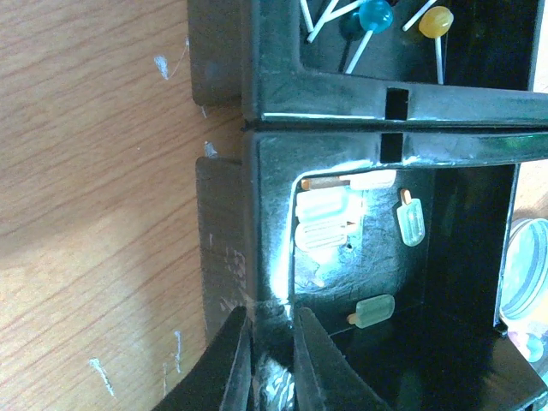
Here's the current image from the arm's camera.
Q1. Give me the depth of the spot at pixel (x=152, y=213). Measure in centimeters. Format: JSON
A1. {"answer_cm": 12.9}

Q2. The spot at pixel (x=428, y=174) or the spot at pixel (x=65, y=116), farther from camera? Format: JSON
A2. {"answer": "spot at pixel (x=428, y=174)"}

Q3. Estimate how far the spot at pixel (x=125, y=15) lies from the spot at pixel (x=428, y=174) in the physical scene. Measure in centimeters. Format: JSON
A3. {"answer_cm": 17.0}

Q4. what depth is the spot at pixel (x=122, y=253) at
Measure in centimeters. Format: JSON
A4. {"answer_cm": 12.7}

